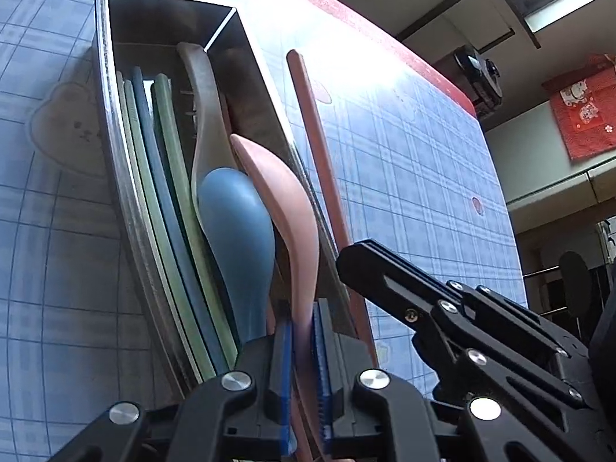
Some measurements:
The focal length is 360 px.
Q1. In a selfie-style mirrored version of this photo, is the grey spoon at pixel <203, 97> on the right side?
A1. yes

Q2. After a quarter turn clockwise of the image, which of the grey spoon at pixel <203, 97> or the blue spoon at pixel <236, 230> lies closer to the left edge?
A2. the blue spoon

